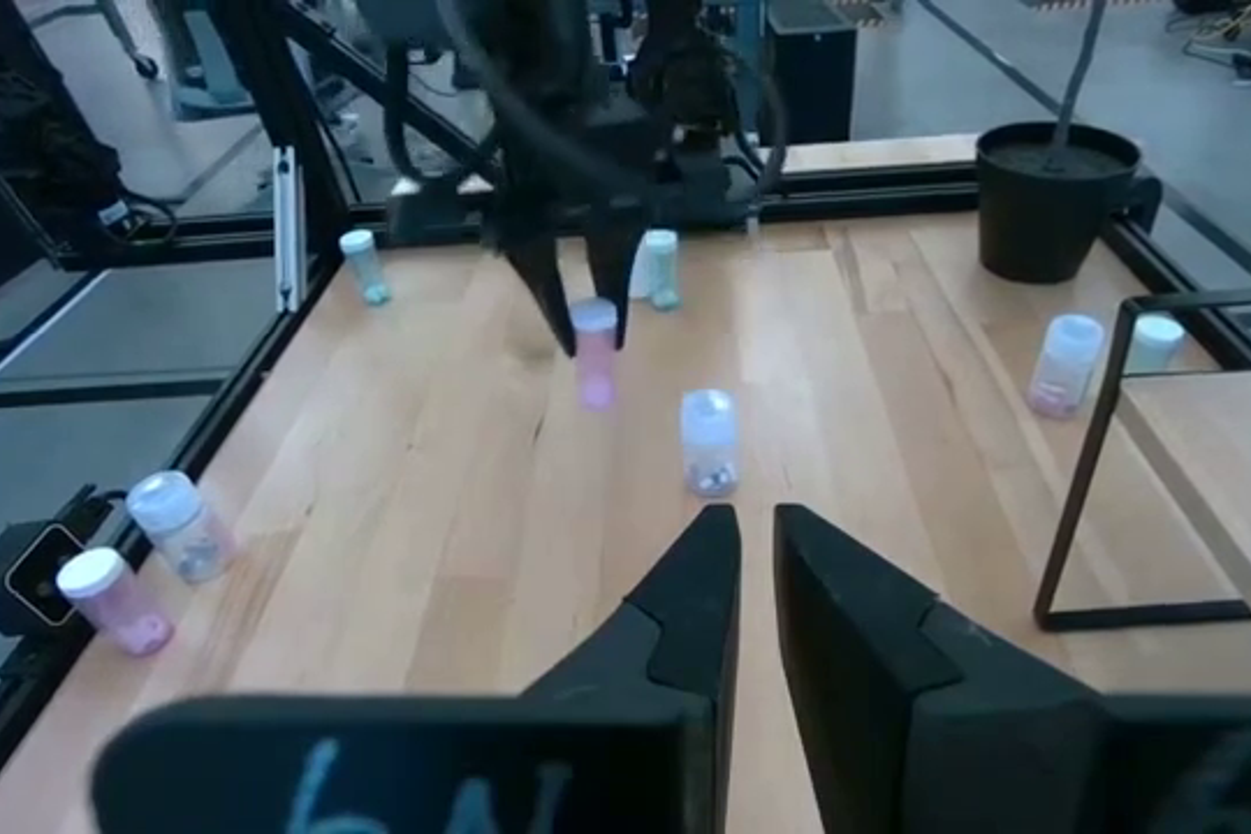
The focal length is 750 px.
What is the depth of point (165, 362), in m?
2.18
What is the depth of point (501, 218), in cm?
37.2
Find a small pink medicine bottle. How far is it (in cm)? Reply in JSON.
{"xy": [98, 582], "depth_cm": 36.6}
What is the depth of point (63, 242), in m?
0.74
